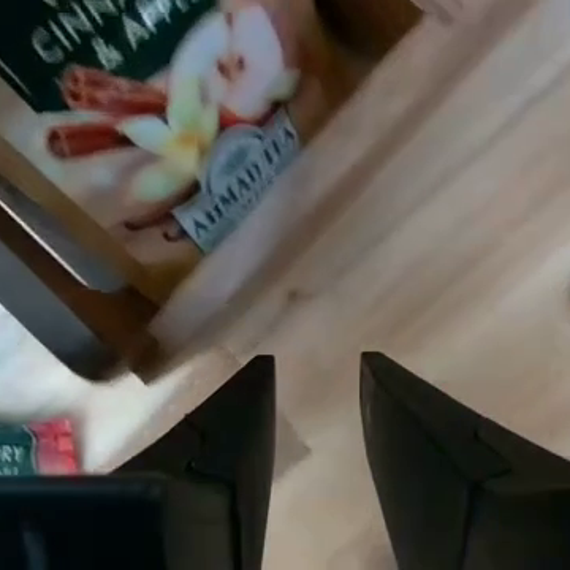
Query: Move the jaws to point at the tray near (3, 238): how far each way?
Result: 5.3 centimeters left, then 3.5 centimeters up
